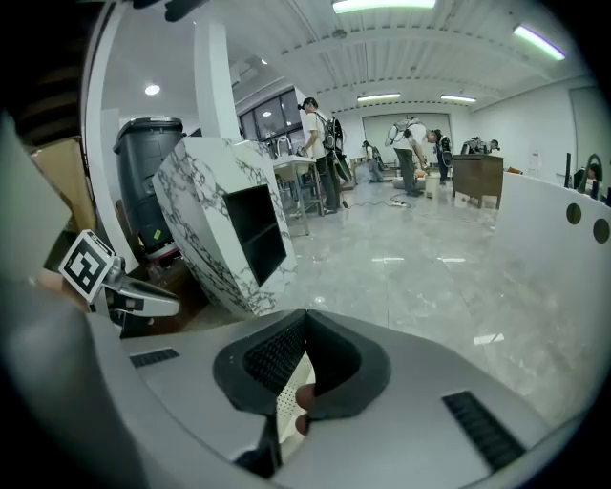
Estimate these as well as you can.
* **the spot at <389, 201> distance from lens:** 217.7 cm.
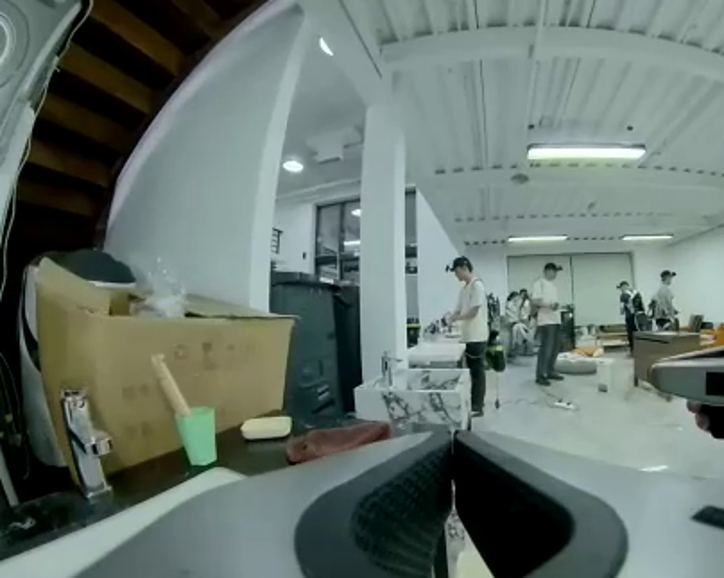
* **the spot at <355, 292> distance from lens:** 194.1 cm.
